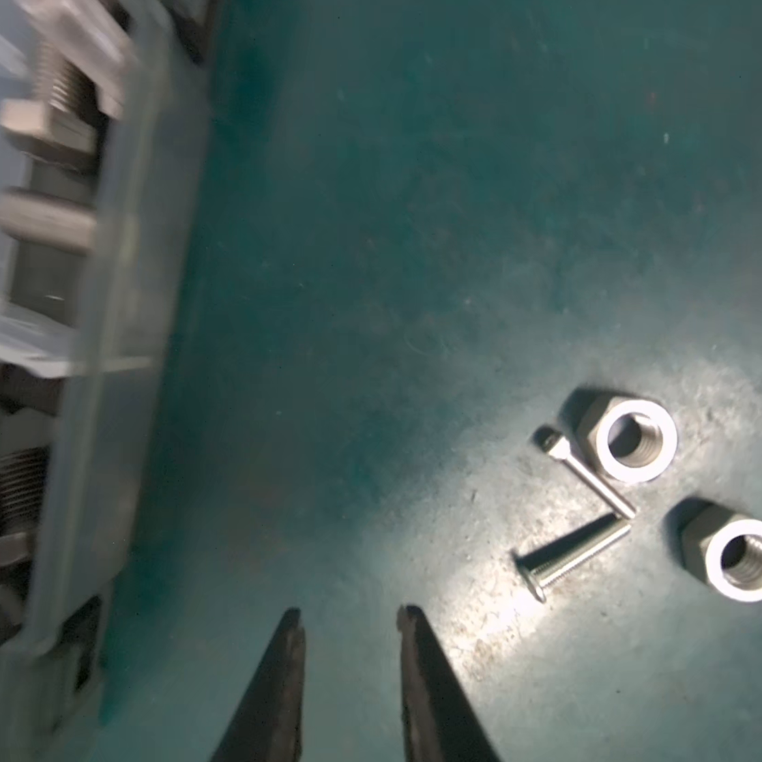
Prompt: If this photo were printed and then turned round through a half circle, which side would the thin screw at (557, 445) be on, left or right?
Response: left

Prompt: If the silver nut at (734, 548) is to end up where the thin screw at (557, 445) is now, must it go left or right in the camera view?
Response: left

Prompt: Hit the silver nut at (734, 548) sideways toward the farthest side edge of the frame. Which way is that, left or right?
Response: left

